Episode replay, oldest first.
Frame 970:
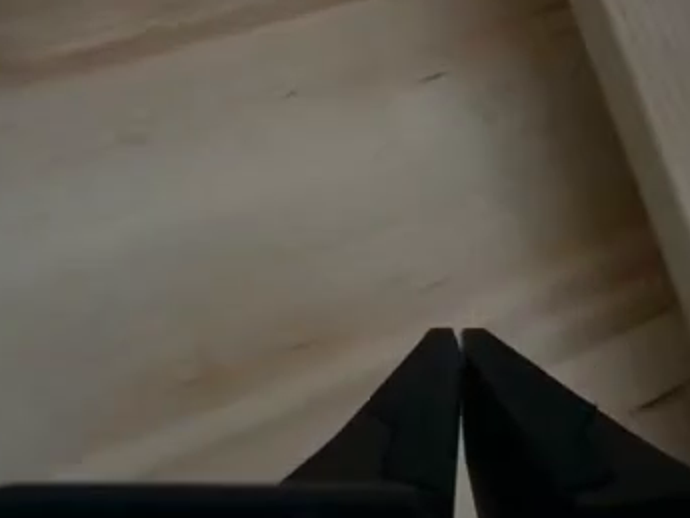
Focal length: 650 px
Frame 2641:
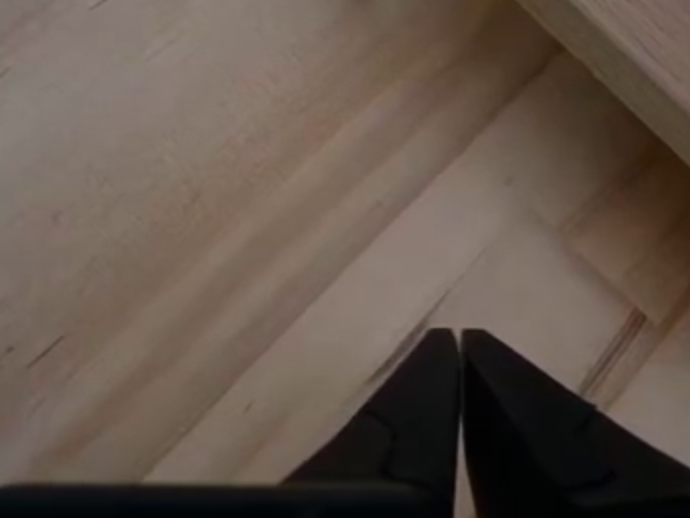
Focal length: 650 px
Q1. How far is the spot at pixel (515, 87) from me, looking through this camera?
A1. 165 mm.

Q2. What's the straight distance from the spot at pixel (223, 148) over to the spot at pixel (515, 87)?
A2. 76 mm.

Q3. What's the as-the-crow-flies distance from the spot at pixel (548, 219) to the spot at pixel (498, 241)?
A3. 15 mm.

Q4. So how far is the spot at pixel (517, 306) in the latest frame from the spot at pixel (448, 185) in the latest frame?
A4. 34 mm.

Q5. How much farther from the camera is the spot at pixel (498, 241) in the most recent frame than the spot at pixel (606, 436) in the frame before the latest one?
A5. 90 mm.

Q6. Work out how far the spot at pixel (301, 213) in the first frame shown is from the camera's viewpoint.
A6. 166 mm.

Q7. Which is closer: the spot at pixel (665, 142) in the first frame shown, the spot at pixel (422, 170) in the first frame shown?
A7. The spot at pixel (665, 142) in the first frame shown.

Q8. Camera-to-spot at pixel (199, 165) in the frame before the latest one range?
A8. 164 mm.

